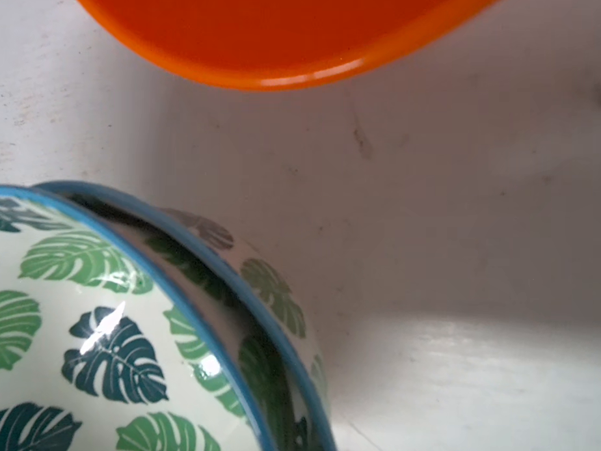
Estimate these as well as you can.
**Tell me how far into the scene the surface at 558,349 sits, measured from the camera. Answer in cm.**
Approximately 11.3 cm.

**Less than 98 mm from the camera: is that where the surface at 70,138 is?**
No.

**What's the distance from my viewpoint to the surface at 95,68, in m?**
I'd say 0.152 m.

